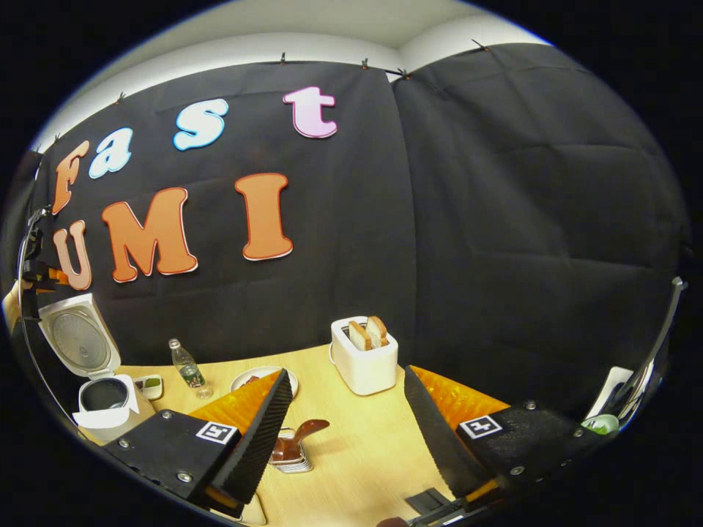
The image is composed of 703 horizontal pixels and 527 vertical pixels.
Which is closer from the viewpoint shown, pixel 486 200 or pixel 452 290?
pixel 486 200

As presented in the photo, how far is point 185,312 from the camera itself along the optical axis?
1.993 feet

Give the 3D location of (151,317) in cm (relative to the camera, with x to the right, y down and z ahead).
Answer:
(-68.9, 20.7, 55.9)

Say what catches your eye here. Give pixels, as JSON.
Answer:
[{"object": "spoon", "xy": [300, 433]}]

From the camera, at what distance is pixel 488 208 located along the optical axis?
0.612 metres

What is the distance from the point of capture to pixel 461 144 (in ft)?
2.062

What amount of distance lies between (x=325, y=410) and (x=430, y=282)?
0.615 m

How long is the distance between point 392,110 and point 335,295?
874mm

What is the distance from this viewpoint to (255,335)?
0.720 meters

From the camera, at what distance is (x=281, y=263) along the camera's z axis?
70.9 cm

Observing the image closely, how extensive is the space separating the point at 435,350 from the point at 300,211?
772 mm

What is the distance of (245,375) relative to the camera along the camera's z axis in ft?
1.804

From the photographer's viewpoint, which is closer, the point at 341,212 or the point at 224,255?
the point at 224,255

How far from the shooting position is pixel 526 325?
53.3cm

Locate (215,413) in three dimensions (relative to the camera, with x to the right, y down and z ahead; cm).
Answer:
(-6.2, 7.9, 7.2)

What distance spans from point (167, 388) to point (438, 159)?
50.13 inches

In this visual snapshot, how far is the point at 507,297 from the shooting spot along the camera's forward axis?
0.588 m
